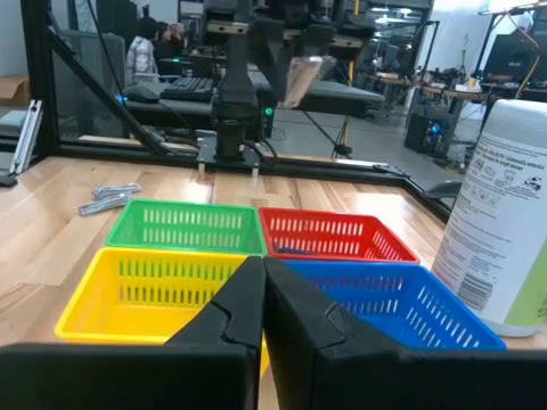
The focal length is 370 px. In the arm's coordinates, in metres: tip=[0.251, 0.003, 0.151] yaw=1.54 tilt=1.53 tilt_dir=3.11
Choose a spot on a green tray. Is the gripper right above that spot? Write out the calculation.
Green tray: pixel (158, 223)
Going straight down, the gripper lands: below the image
Error right in the image ≈ -0.088 m
Error up in the image ≈ 0.307 m
Image right, in the arm's axes = (cos(yaw), sin(yaw)) = (cos(1.54), sin(1.54)) = (0.031, 1.000)
Image up, in the arm's axes = (-sin(yaw), cos(yaw)) = (-1.000, 0.031)
Move = error right × image right + error up × image up = -0.088 × (0.031, 1.000) + 0.307 × (-1.000, 0.031) = (-0.310, -0.078) m
Target = tip + move = (0.251, 0.003) + (-0.310, -0.078) = (-0.059, -0.075) m
Length of the move = √((-0.310)² + (-0.078)²) = 0.320 m
Lined up (within 0.02 m)? 0.320 ≥ 0.02, so no
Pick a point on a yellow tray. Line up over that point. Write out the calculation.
Yellow tray: pixel (146, 288)
Going straight down, the gripper lands: below the image
Error right in the image ≈ -0.077 m
Error up in the image ≈ 0.192 m
Image right, in the arm's axes = (cos(yaw), sin(yaw)) = (cos(1.54), sin(1.54)) = (0.031, 1.000)
Image up, in the arm's axes = (-sin(yaw), cos(yaw)) = (-1.000, 0.031)
Move = error right × image right + error up × image up = -0.077 × (0.031, 1.000) + 0.192 × (-1.000, 0.031) = (-0.194, -0.071) m
Target = tip + move = (0.251, 0.003) + (-0.194, -0.071) = (0.057, -0.068) m
Length of the move = √((-0.194)² + (-0.071)²) = 0.207 m
Lined up before moving (within 0.02 m)? 0.207 ≥ 0.02, so no
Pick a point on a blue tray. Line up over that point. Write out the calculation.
Blue tray: pixel (393, 295)
Going straight down, the gripper lands: below the image
Error right in the image ≈ 0.160 m
Error up in the image ≈ 0.204 m
Image right, in the arm's axes = (cos(yaw), sin(yaw)) = (cos(1.54), sin(1.54)) = (0.031, 1.000)
Image up, in the arm's axes = (-sin(yaw), cos(yaw)) = (-1.000, 0.031)
Move = error right × image right + error up × image up = 0.160 × (0.031, 1.000) + 0.204 × (-1.000, 0.031) = (-0.199, 0.166) m
Target = tip + move = (0.251, 0.003) + (-0.199, 0.166) = (0.052, 0.169) m
Length of the move = √((-0.199)² + 0.166²) = 0.259 m
Lined up before moving (within 0.02 m)? 0.259 ≥ 0.02, so no
